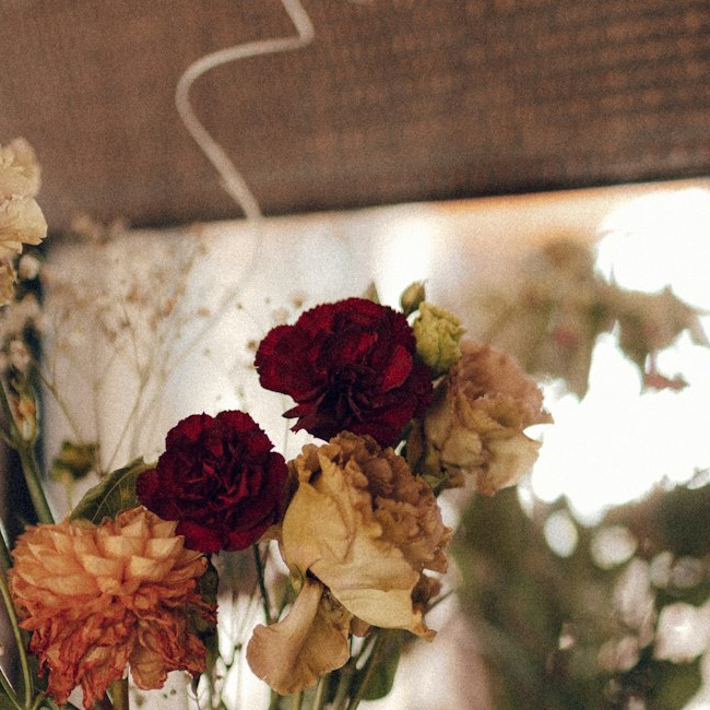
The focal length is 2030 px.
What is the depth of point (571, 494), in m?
0.849
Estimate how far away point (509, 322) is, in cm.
85.6
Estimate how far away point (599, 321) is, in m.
0.846
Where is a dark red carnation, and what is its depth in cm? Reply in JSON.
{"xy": [347, 370], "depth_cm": 63.8}
